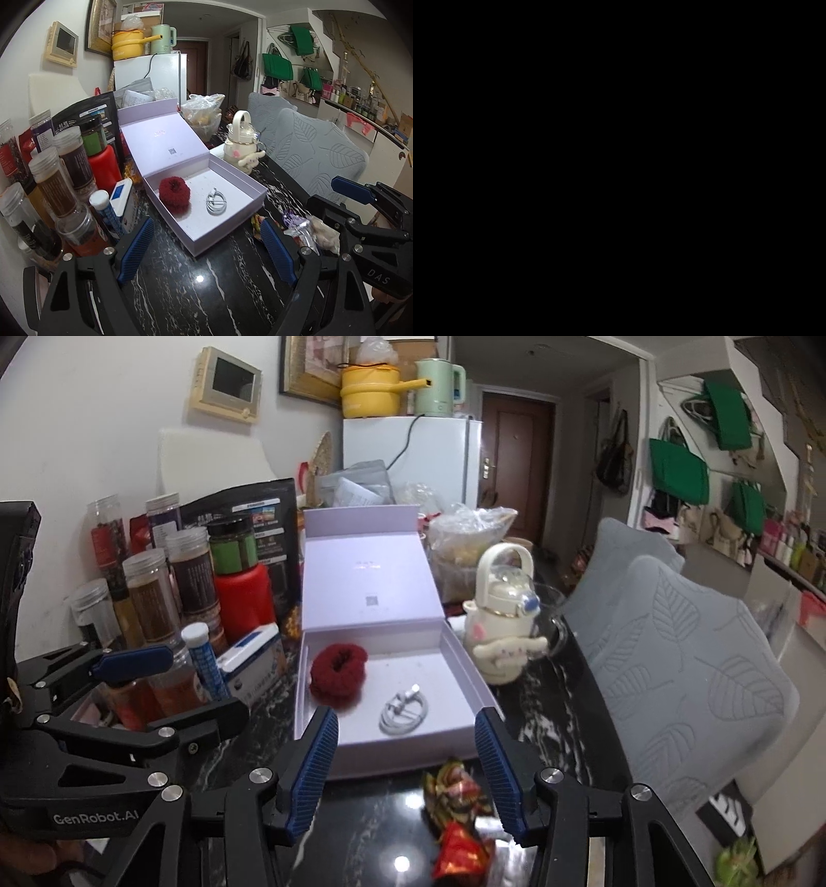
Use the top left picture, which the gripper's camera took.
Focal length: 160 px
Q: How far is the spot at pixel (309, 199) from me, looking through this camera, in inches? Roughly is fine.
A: 5 inches
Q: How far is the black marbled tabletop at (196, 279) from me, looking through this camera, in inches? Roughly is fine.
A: 9 inches
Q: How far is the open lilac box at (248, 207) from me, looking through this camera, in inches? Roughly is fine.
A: 13 inches
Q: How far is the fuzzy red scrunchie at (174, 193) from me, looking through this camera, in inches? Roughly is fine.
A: 14 inches
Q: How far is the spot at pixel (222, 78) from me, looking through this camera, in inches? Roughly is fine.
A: 115 inches
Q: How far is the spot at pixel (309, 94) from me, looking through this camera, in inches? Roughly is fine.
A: 74 inches
